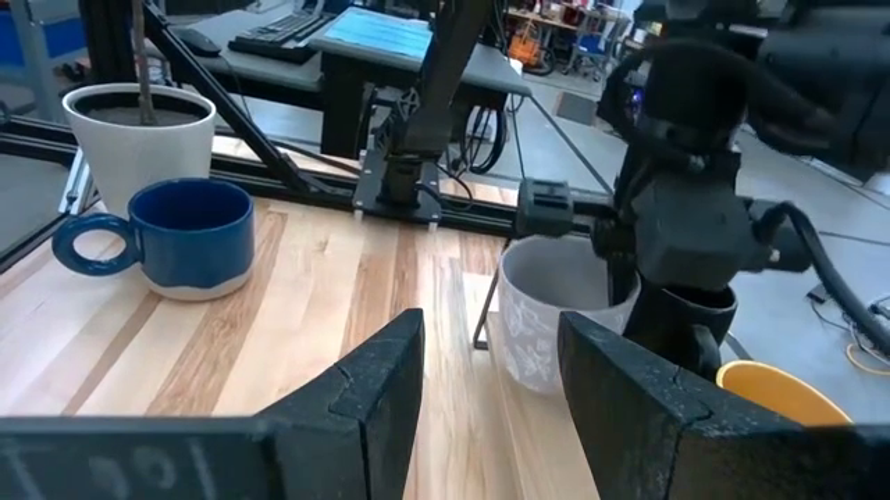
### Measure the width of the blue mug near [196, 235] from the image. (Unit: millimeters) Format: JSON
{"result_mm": 109}

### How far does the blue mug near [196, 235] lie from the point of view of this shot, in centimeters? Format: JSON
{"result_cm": 42.1}

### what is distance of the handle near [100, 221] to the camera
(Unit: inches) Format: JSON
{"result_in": 16.6}

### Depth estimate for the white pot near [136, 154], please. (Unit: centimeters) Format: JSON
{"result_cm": 46.2}

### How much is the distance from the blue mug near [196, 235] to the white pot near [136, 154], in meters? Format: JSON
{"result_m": 0.128}

